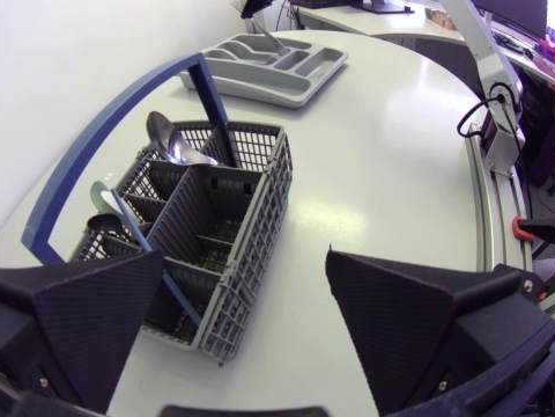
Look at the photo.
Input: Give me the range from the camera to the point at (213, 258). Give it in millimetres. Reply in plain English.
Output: About 278 mm from the camera.
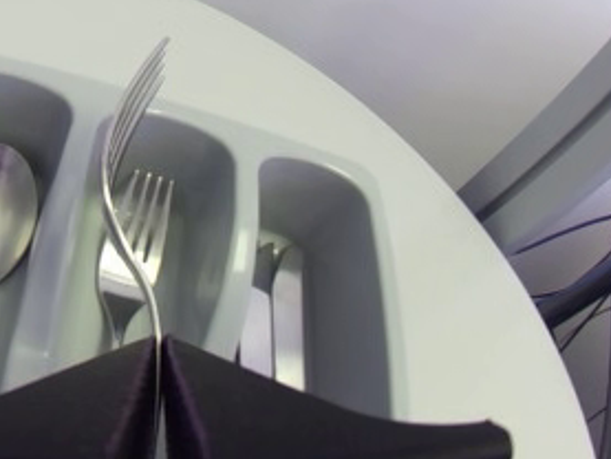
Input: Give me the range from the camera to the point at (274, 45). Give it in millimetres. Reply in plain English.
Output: About 372 mm from the camera.
